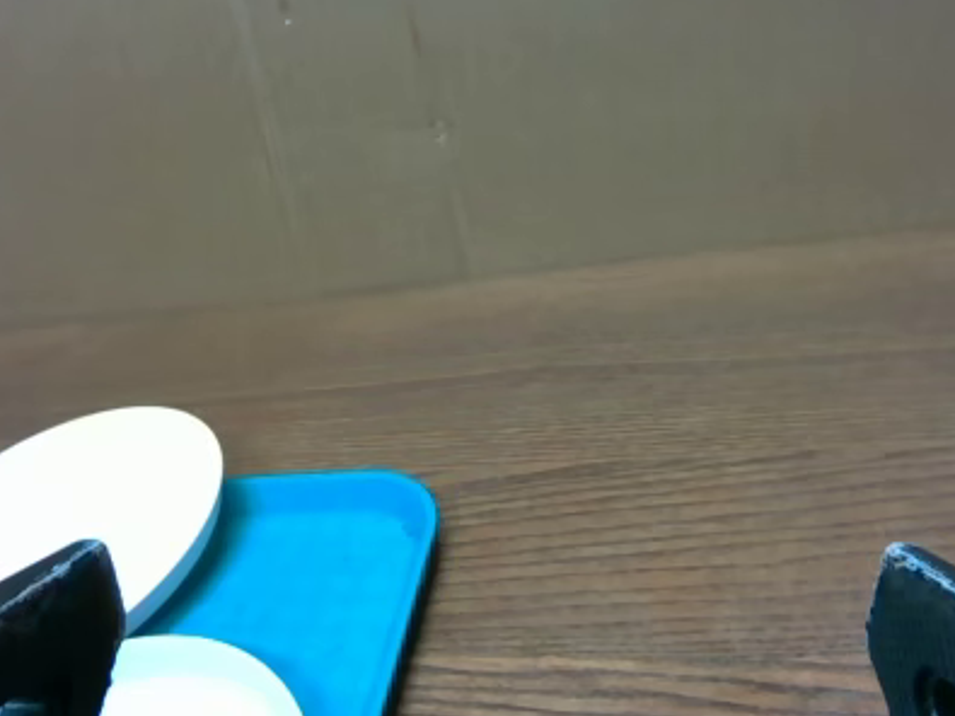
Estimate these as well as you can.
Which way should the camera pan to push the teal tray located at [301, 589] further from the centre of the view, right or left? right
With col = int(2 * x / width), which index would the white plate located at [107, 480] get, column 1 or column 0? column 0
